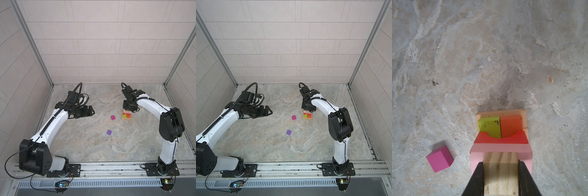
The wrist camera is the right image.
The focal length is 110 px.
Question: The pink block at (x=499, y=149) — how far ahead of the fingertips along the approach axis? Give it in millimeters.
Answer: 17 mm

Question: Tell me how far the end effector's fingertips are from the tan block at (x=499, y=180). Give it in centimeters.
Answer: 0.8 cm

